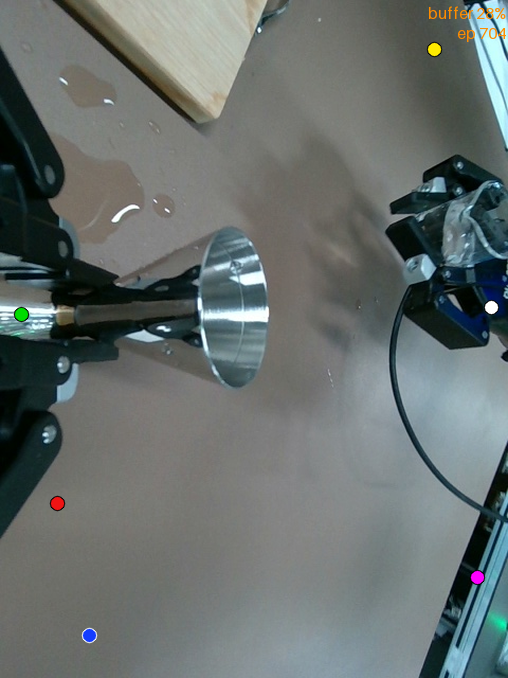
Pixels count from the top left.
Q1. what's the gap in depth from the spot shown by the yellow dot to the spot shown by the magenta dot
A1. 1001 mm

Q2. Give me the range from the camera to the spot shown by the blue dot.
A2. 279 mm

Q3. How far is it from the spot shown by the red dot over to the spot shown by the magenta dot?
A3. 1627 mm

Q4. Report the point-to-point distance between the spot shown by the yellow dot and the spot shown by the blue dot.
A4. 578 mm

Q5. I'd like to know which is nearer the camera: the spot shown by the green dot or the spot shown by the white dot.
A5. the spot shown by the green dot

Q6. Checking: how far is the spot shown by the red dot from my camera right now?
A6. 242 mm

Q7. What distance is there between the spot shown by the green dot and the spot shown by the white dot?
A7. 293 mm

